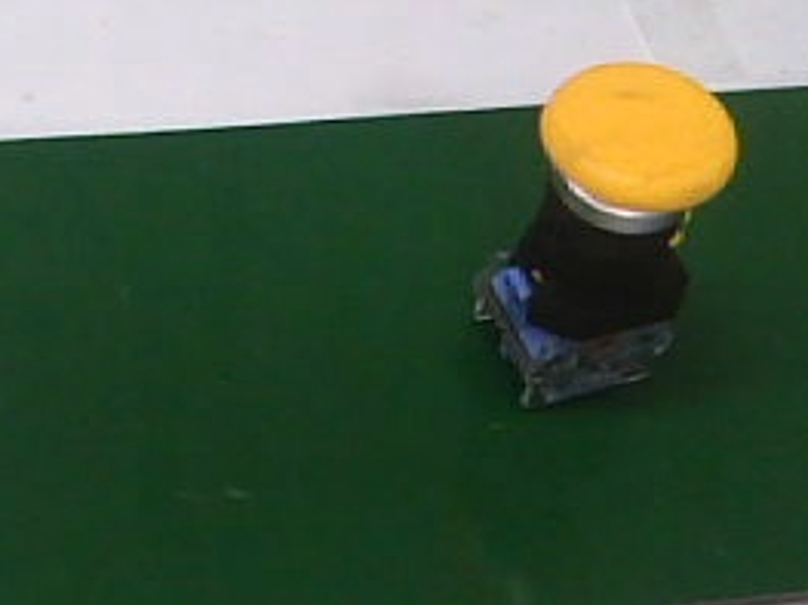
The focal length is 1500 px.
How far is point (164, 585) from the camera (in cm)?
31.2
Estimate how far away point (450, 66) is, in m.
0.509
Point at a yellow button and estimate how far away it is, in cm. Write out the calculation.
Location: (634, 133)
Opposite edges: (542, 136), (735, 136)
Size in pixels = 735 - 542 = 193 px
Actual size ~ 3.7 cm
Distance = focal length * actual size / size in pixels = 1500 * 3.7 / 193 = 28.8 cm
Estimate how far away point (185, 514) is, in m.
0.322
